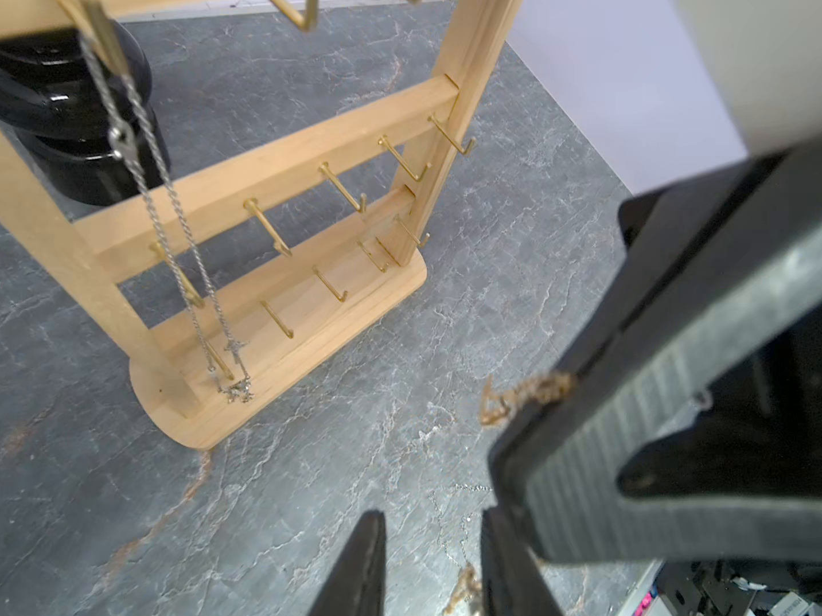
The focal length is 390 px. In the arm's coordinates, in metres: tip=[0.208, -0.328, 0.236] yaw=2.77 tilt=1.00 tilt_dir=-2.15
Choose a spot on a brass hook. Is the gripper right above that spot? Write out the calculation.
Brass hook: at (251, 203)
Going straight down, the gripper lands at: (426, 530)
Offset right in the picture ≈ -0.067 m
Offset up in the picture ≈ 0.122 m
Picture right, in the arm's axes = (cos(yaw), sin(yaw)) = (cos(2.77), sin(2.77)) = (-0.932, 0.363)
Picture up, in the arm's axes = (-sin(yaw), cos(yaw)) = (-0.363, -0.932)
Move = offset right × picture right + offset up × picture up = -0.067 × (-0.932, 0.363) + 0.122 × (-0.363, -0.932) = (0.018, -0.138) m
Goal = tip + move = (0.208, -0.328) + (0.018, -0.138) = (0.226, -0.466) m
Length of the move = √(0.018² + (-0.138)²) = 0.139 m
Lined up (within 0.02 m)? 0.139 ≥ 0.02, so no
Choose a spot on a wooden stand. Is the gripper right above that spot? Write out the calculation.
Wooden stand: at (94, 250)
Going straight down, the gripper lands at: (426, 530)
Offset right in the picture ≈ -0.109 m
Offset up in the picture ≈ 0.082 m
Picture right, in the arm's axes = (cos(yaw), sin(yaw)) = (cos(2.77), sin(2.77)) = (-0.932, 0.363)
Picture up, in the arm's axes = (-sin(yaw), cos(yaw)) = (-0.363, -0.932)
Move = offset right × picture right + offset up × picture up = -0.109 × (-0.932, 0.363) + 0.082 × (-0.363, -0.932) = (0.072, -0.116) m
Goal = tip + move = (0.208, -0.328) + (0.072, -0.116) = (0.280, -0.444) m
Length of the move = √(0.072² + (-0.116)²) = 0.137 m
Lined up (within 0.02 m)? 0.137 ≥ 0.02, so no
